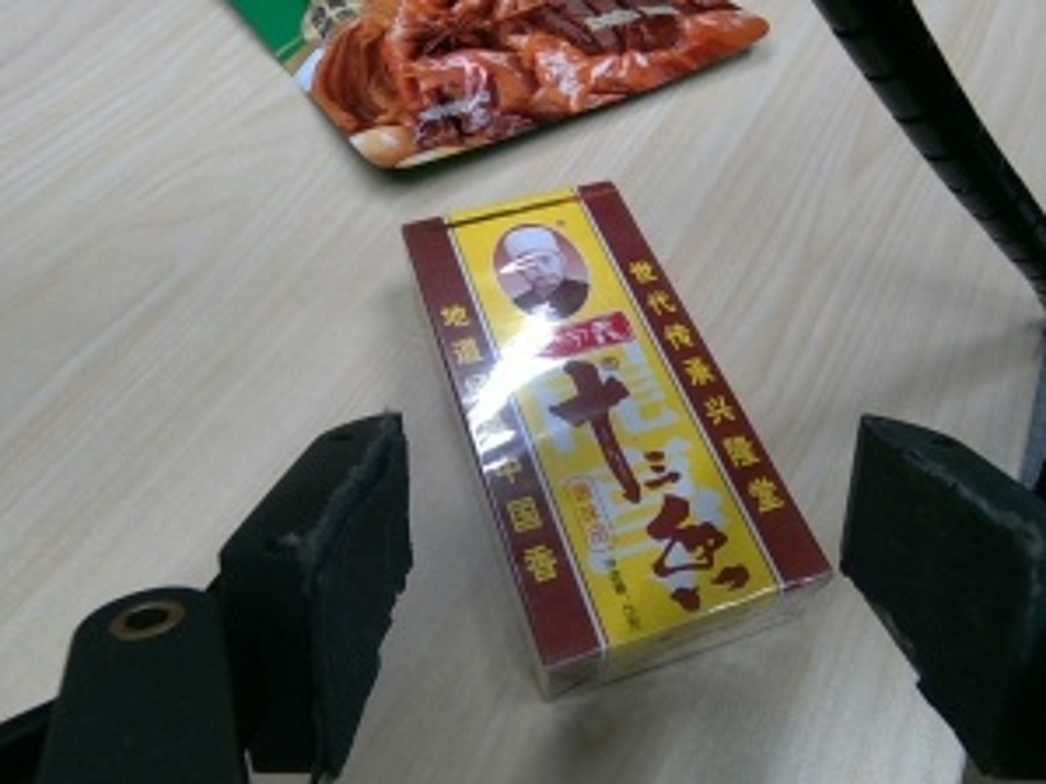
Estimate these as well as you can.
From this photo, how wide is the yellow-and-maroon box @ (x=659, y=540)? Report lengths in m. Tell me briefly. 0.06m, roughly.
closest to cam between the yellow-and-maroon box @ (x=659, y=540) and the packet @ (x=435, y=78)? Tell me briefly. Closer: the yellow-and-maroon box
